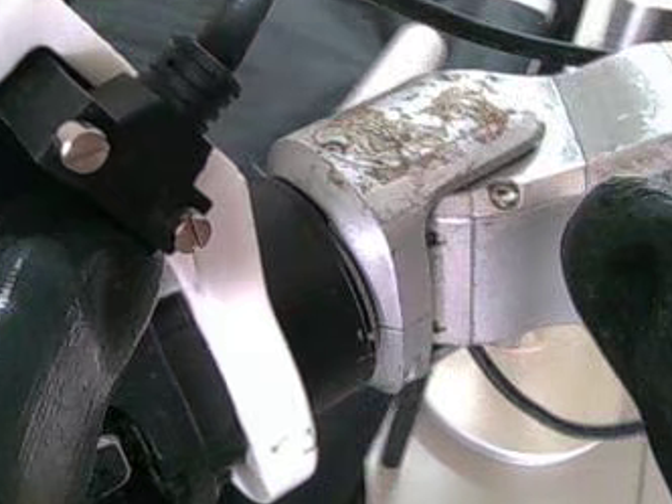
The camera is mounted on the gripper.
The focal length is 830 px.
How far do you reckon point (632, 71) is from point (511, 294), in cm? Format: JSON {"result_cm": 5.8}
Looking at this photo, what's the depth of point (195, 478), in cm? Format: JSON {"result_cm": 13.1}
distance point (195, 478) and point (476, 106)
Measure in cm. Format: JSON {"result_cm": 9.6}
Tell me the distance between the camera and point (668, 355). Measure in cm. Format: JSON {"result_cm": 8.5}
Point (199, 322) and point (511, 294): how much farther off is the second one, in cm? Format: JSON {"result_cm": 5.1}
